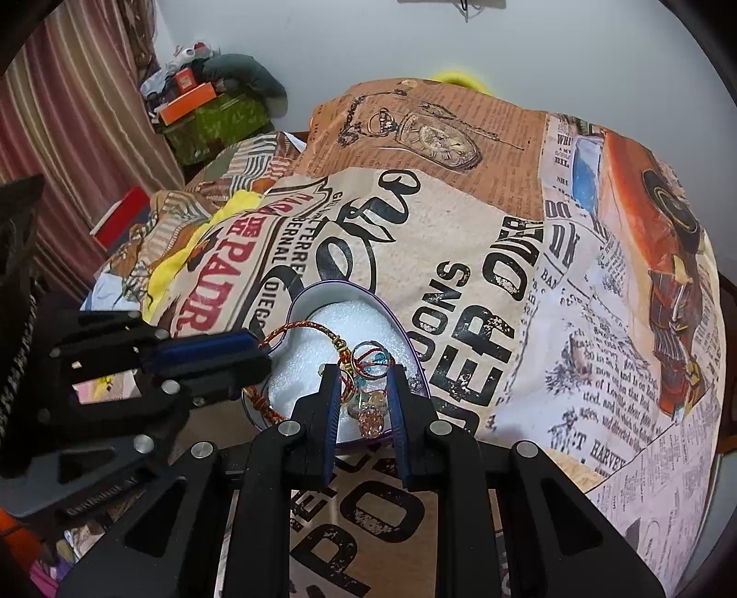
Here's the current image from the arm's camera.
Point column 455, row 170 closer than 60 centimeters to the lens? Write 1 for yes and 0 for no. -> 1
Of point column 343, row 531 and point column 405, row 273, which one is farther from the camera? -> Point column 405, row 273
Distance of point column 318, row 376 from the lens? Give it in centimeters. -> About 15.8 centimeters
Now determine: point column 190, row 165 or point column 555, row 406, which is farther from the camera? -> Point column 190, row 165
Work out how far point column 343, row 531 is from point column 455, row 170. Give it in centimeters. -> About 37.2 centimeters
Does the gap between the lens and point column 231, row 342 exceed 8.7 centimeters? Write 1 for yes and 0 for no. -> 1
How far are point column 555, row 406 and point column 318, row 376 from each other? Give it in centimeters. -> About 14.1 centimeters
